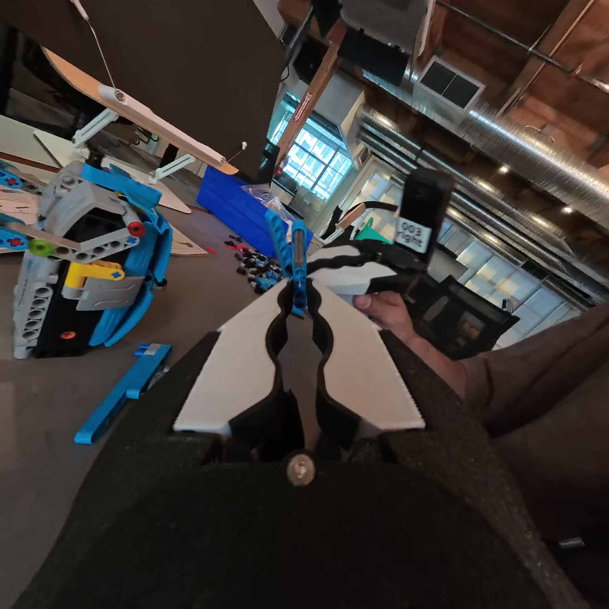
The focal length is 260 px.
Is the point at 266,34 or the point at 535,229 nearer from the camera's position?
the point at 266,34

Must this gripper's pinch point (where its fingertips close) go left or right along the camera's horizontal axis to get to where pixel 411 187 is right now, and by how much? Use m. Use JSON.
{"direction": "right", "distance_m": 0.104}

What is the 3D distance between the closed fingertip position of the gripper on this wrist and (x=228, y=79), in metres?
0.550

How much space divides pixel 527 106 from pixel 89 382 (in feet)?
15.577

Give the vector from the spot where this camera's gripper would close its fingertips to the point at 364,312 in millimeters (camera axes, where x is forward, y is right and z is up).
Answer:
(95, 58, -23)

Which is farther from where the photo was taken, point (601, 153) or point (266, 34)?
point (601, 153)

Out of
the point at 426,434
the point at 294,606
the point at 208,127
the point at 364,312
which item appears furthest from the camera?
the point at 208,127

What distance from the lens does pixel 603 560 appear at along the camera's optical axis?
184mm

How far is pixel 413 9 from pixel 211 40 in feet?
1.645

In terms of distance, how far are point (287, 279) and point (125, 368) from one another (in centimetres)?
15.3

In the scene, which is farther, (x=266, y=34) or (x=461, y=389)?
(x=266, y=34)

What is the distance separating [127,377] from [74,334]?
4.2 centimetres

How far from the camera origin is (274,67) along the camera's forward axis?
0.568m

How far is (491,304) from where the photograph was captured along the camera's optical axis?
1.351 meters

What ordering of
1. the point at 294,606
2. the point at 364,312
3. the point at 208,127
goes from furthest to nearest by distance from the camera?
the point at 208,127 > the point at 364,312 > the point at 294,606

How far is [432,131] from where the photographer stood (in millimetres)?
4589

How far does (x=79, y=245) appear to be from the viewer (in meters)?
0.129

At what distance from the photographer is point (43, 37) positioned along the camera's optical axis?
0.286 metres

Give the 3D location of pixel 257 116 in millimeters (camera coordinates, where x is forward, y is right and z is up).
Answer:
(571, -106, 421)

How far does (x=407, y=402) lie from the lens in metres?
0.069

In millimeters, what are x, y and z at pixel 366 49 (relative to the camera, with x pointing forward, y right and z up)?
(779, 188, 776)

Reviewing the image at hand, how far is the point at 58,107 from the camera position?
2.650 meters

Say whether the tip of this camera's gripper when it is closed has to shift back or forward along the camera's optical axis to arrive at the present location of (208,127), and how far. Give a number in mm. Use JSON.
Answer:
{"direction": "forward", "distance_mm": 328}

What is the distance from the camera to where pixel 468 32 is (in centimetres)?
282.6

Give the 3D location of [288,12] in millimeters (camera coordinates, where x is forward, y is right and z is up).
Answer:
(3914, -250, 4477)

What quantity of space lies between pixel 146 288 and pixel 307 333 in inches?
11.18

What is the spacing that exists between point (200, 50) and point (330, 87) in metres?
6.001
